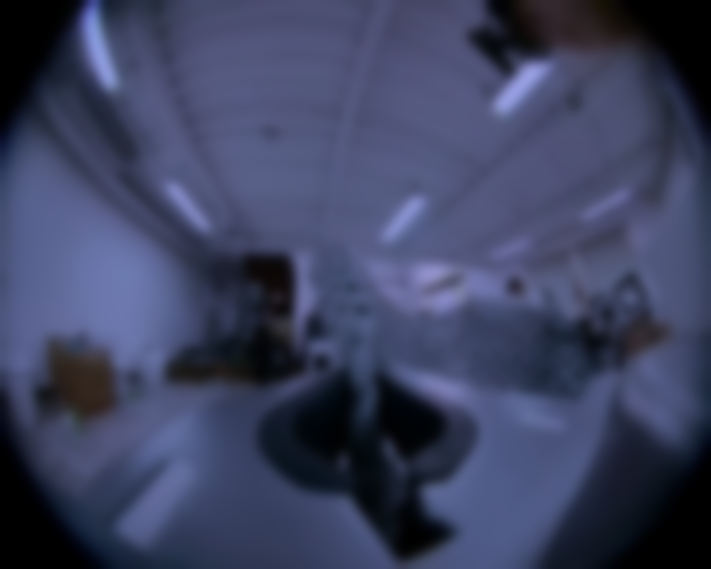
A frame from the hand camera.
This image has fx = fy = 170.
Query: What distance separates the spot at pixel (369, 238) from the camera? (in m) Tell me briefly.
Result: 3.45 metres or so.
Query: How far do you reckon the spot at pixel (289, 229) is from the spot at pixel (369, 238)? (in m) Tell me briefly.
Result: About 1.61 metres, straight-line.
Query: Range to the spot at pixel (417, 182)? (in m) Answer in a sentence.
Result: It's about 1.97 metres away.
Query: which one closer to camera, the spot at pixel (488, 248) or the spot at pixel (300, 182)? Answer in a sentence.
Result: It's the spot at pixel (300, 182).
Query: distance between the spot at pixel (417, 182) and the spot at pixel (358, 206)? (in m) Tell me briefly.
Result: Approximately 0.93 metres.
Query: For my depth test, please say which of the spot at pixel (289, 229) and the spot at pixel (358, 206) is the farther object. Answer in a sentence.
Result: That would be the spot at pixel (289, 229).
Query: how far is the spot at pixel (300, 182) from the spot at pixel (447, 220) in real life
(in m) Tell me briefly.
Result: About 2.25 metres apart.
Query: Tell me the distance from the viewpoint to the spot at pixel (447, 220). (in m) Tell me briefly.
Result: 2.45 metres from the camera.
